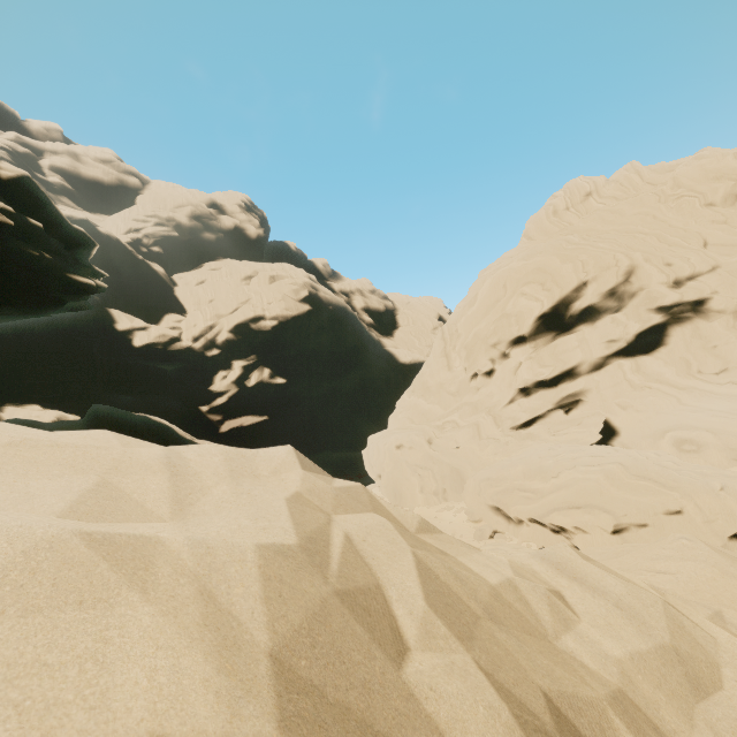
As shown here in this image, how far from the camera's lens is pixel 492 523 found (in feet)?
79.3

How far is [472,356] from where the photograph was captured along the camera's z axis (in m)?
32.8

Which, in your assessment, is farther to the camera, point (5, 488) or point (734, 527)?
point (734, 527)

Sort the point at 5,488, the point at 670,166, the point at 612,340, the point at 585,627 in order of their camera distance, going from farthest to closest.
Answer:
the point at 670,166
the point at 612,340
the point at 585,627
the point at 5,488

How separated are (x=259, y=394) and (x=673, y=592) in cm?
5670

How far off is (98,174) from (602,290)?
3508 inches

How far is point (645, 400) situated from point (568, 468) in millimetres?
9951

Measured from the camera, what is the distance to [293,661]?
1.07 meters

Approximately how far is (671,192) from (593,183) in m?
8.43

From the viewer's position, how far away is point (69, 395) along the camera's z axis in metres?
41.4

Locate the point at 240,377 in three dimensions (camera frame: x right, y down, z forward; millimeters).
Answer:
(-19186, 1291, 55062)

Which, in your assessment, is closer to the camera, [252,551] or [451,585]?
[252,551]

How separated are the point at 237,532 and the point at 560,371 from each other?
3042 cm

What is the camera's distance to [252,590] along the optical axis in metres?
1.22

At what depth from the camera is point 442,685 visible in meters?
1.28

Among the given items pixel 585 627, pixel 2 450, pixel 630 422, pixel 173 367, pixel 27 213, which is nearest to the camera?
pixel 2 450

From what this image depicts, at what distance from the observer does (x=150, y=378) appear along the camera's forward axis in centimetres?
5097

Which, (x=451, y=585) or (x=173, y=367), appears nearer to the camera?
(x=451, y=585)

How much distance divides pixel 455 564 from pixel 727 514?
19.9 metres

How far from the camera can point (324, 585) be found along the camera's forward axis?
4.66 feet

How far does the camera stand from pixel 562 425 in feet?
90.3

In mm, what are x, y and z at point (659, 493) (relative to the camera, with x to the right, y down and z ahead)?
(12921, 5552, 16375)

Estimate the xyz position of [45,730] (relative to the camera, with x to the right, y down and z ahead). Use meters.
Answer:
(-0.60, 0.68, 0.69)
